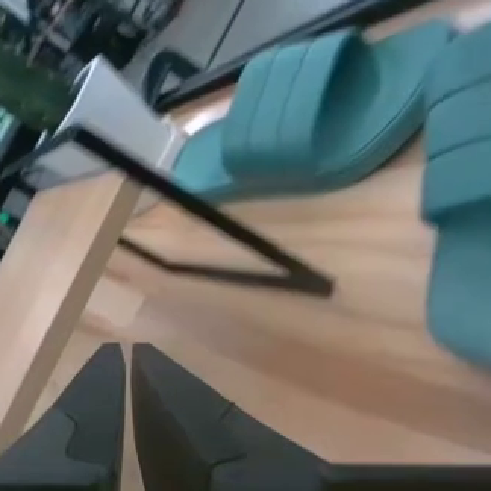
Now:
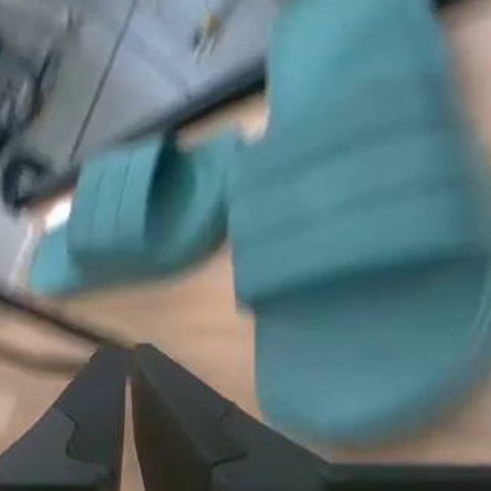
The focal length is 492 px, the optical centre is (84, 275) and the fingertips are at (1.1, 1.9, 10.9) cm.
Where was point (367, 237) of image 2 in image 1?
out of view
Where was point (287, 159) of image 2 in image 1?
out of view
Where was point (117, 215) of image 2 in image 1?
[282, 117]
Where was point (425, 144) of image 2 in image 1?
out of view
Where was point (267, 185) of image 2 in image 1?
[487, 79]
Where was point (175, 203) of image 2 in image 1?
[352, 105]
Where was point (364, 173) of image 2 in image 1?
out of view
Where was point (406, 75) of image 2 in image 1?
out of view
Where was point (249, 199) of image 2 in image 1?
[459, 95]
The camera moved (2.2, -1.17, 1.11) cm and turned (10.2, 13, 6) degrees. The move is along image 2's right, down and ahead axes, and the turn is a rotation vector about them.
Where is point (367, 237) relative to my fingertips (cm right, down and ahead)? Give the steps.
Same point in image 1: out of view, so can't triangulate
Depth ≈ 18.1 cm
Right of the camera = (x - centre x) · depth / focal length = (367 - 84) · 18.1 / 492 = 10.4 cm
Down from the camera = (y - centre y) · depth / focal length = (237 - 275) · 18.1 / 492 = -1.4 cm
From the fingertips = (right, down, depth) - fingertips = (10.4, -1.4, 18.1) - (1.1, 1.9, 10.9) = (9.3, -3.3, 7.2) cm
Would closing now pinch that exact spot? no
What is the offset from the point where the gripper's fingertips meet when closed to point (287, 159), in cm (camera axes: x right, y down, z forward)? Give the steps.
Same point in image 1: out of view, so can't triangulate
Depth ≈ 21.5 cm
Right of the camera = (x - centre x) · depth / focal length = (287 - 84) · 21.5 / 492 = 8.9 cm
Down from the camera = (y - centre y) · depth / focal length = (159 - 275) · 21.5 / 492 = -5.1 cm
From the fingertips = (right, down, depth) - fingertips = (8.9, -5.1, 21.5) - (1.1, 1.9, 10.9) = (7.8, -7.0, 10.6) cm
Would closing now pinch that exact spot? no
